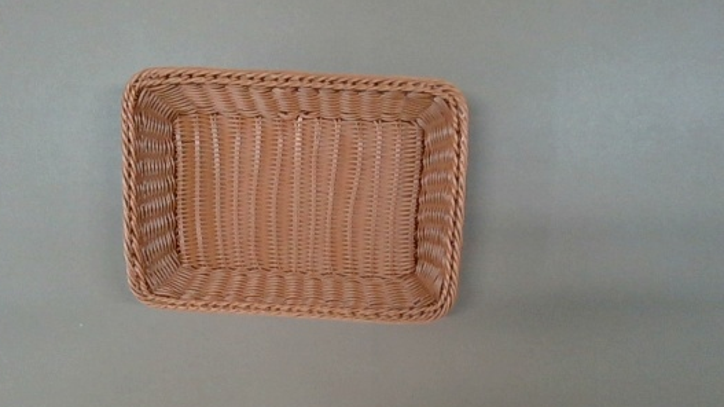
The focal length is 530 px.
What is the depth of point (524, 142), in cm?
58.4
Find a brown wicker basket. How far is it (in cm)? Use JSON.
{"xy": [290, 194], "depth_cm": 59.9}
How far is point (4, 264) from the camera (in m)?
0.62
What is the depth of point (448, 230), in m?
0.55
